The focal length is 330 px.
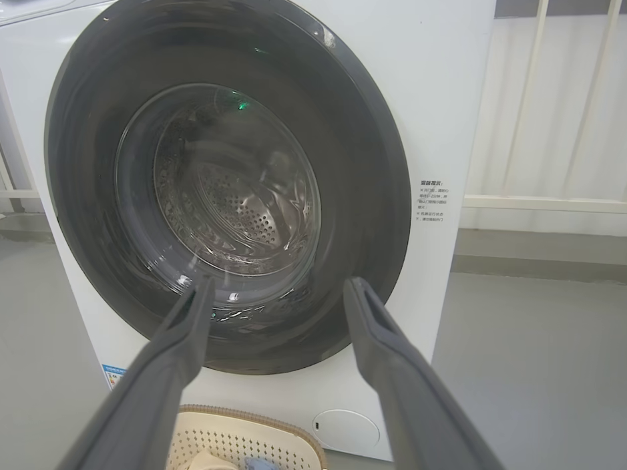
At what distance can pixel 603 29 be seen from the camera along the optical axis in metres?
0.970

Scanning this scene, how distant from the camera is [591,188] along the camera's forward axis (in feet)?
3.753

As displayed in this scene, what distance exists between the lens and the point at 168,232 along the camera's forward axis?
473 millimetres

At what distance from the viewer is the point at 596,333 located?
2.933 feet

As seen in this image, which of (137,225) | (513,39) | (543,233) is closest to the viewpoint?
(137,225)

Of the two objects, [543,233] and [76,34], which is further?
[543,233]

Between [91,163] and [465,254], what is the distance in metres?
1.085

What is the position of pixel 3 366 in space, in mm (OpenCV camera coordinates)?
(-768, 329, 700)

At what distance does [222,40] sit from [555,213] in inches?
52.36

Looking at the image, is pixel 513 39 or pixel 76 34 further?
pixel 513 39

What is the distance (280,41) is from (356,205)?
0.169m

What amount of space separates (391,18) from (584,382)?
2.733 feet

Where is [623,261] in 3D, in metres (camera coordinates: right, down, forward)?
(0.942, 0.080, 1.095)

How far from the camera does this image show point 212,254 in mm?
483

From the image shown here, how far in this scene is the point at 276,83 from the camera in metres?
0.316

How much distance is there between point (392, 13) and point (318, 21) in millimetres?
71

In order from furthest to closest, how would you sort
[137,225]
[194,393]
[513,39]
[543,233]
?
1. [543,233]
2. [513,39]
3. [194,393]
4. [137,225]

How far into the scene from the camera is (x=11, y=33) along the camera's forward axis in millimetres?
346

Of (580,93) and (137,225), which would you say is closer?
(137,225)

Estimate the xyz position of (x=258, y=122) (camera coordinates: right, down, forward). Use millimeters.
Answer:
(-64, -129, 372)

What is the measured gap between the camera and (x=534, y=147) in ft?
3.664

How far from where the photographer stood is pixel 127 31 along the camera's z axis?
0.308 m

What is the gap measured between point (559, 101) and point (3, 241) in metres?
2.206
